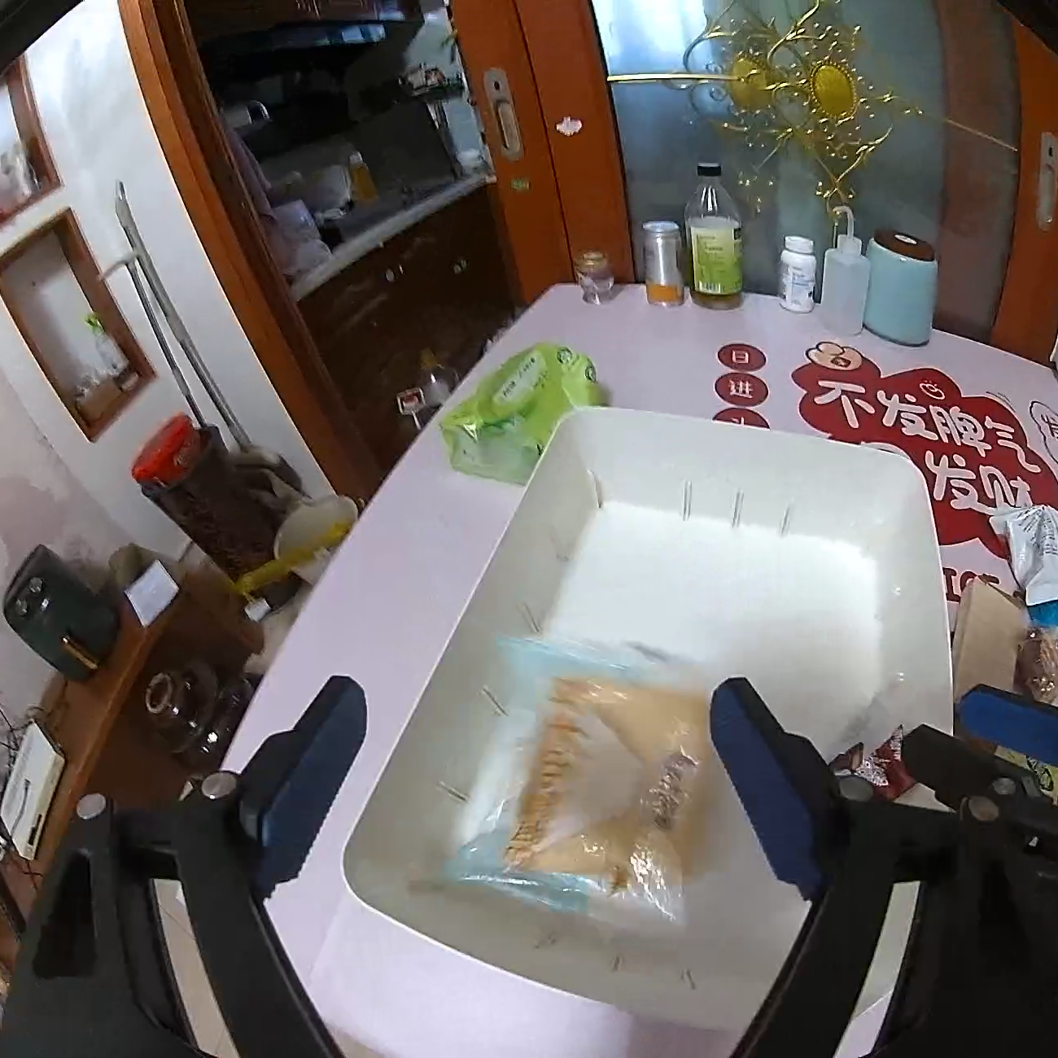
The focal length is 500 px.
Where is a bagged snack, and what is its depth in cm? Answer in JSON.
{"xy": [496, 435], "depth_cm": 39.4}
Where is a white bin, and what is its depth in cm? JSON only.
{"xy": [777, 560], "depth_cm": 32.1}
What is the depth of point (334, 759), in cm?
9.2
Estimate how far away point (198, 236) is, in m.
0.74
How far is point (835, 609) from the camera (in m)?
0.29
